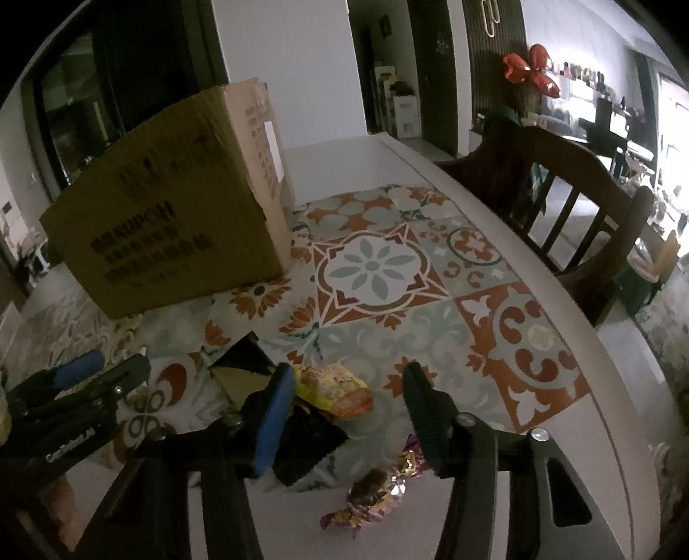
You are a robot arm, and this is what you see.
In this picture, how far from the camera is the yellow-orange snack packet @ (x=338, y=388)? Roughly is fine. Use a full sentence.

The estimated depth of the yellow-orange snack packet @ (x=338, y=388) from the camera is 5 inches.

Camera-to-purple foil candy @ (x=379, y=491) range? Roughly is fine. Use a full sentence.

Along the camera's viewing axis, the purple foil candy @ (x=379, y=491) is 3 inches out.

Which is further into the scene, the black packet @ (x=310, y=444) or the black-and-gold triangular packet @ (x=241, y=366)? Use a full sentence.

Depth comparison of the black packet @ (x=310, y=444) and the black-and-gold triangular packet @ (x=241, y=366): the farther is the black-and-gold triangular packet.

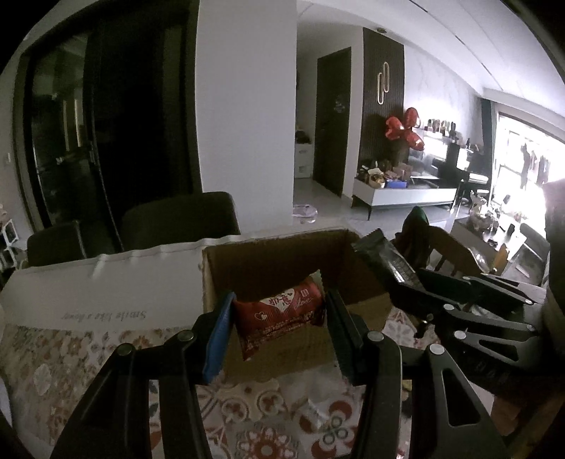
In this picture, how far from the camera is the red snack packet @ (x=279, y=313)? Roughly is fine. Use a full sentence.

The estimated depth of the red snack packet @ (x=279, y=313) from the camera is 4 inches.

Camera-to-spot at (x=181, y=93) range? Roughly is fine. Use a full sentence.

Along the camera's viewing axis, the spot at (x=181, y=93) is 38 inches out.

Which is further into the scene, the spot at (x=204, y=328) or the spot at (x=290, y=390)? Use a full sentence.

Depth comparison of the spot at (x=204, y=328) and the spot at (x=290, y=390): the farther is the spot at (x=290, y=390).

